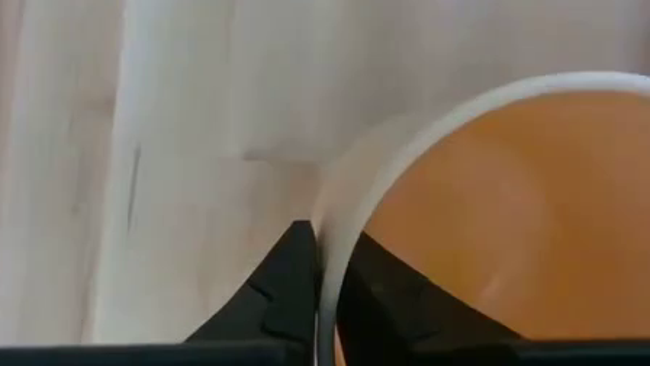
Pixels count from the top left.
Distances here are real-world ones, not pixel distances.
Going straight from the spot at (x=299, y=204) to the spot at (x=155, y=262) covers 6.4 centimeters.
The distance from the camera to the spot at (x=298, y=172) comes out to 19.9 centimeters.
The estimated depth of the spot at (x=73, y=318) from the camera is 18.8 centimeters.
